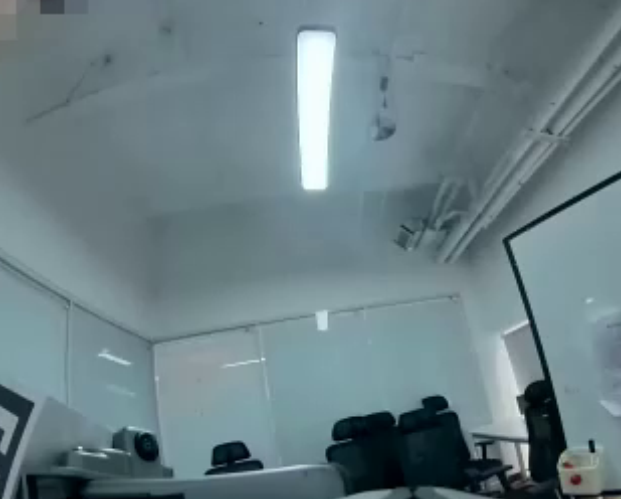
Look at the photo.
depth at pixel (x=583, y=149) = 65.8 inches.
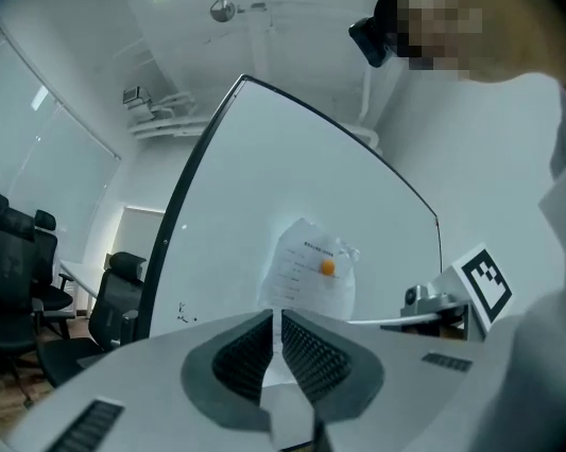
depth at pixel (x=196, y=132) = 67.8 inches.
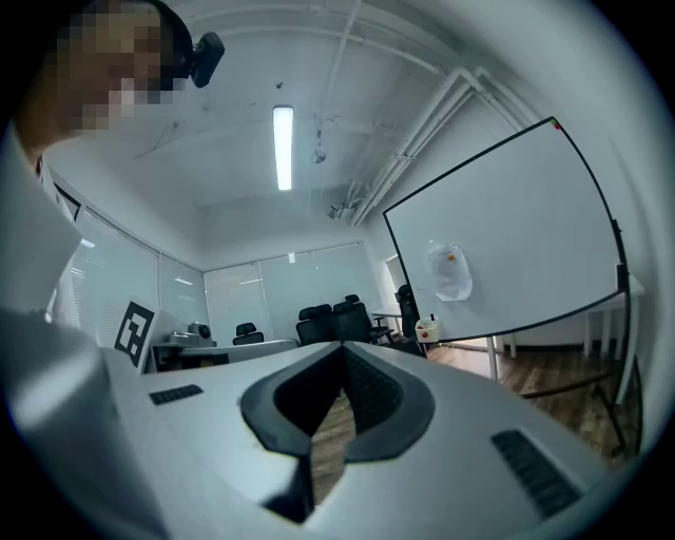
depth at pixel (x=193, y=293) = 90.3 inches.
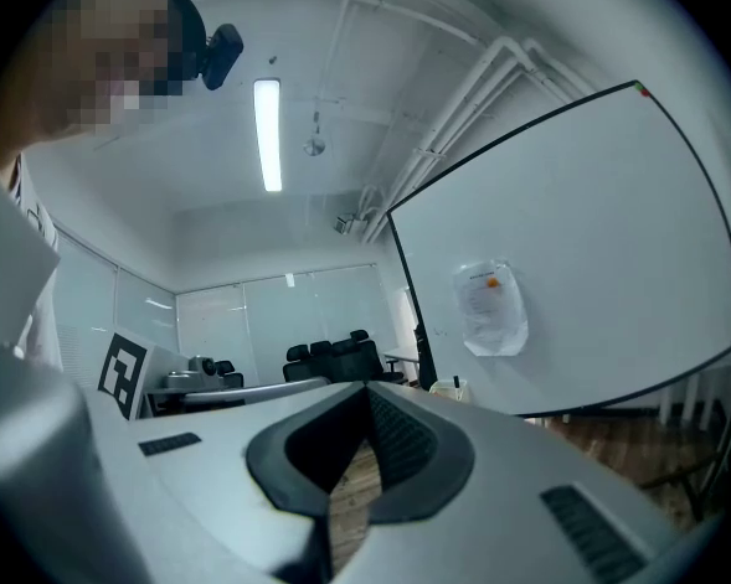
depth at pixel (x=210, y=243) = 100.1 inches.
